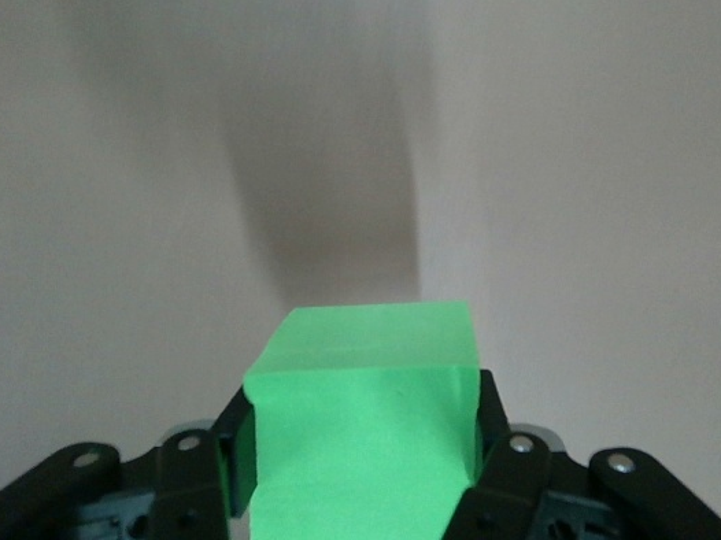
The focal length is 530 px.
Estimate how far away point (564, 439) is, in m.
0.281
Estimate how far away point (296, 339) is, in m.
0.150
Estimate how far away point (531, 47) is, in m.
0.233
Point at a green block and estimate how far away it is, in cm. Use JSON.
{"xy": [362, 392], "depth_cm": 12.9}
